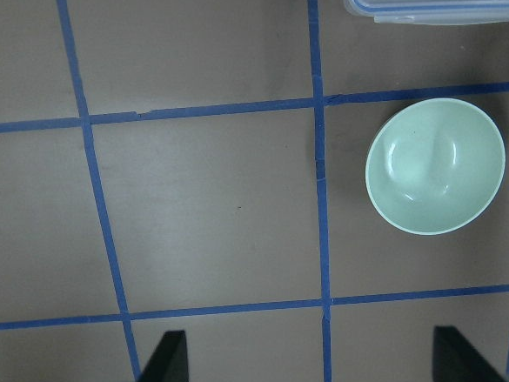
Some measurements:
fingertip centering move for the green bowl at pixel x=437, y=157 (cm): 16.0 right / 6.4 up
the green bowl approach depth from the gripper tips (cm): 28.6
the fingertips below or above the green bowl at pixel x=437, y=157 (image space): below
